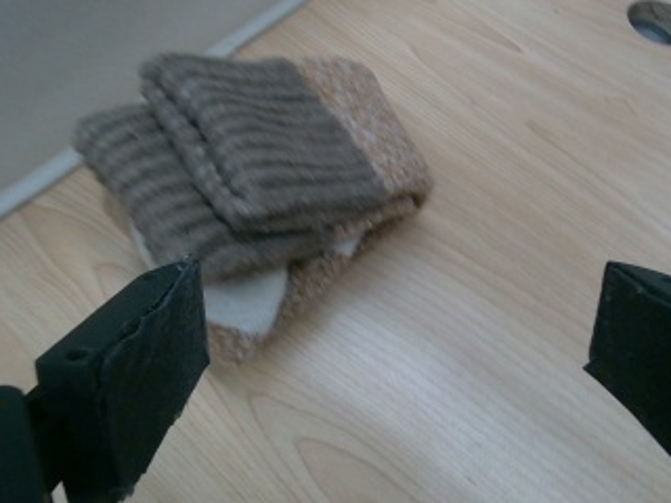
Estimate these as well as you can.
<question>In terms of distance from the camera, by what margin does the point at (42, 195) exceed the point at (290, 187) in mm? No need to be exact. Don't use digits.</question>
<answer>eighty-three millimetres</answer>
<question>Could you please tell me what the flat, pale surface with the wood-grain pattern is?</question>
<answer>A wooden tabletop or desk</answer>
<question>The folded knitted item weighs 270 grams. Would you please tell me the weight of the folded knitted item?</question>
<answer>270 grams</answer>
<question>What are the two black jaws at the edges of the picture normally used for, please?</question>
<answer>Gripping and picking up objects</answer>
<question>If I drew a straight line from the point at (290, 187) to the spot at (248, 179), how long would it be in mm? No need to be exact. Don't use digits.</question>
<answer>fifteen millimetres</answer>
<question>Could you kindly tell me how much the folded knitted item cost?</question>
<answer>Sorry, the photo can't show its price.</answer>
